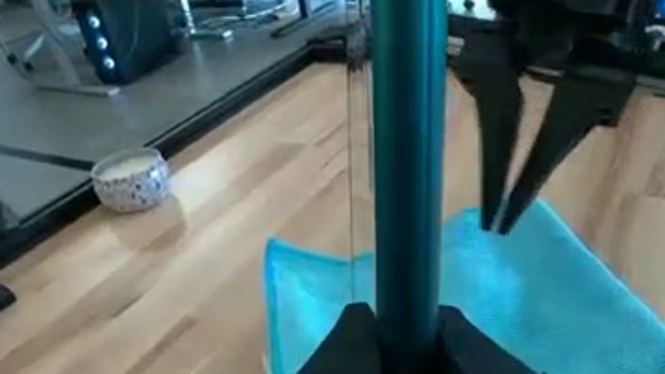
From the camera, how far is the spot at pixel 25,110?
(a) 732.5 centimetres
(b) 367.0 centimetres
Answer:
b
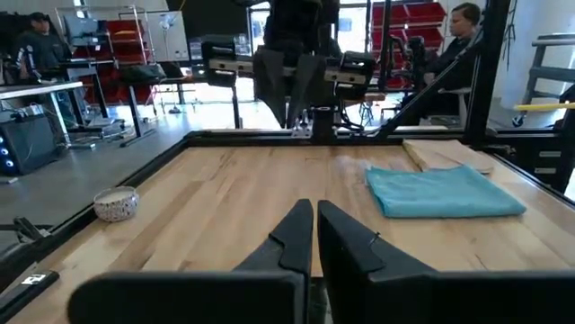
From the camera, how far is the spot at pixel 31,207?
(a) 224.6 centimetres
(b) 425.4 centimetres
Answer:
a
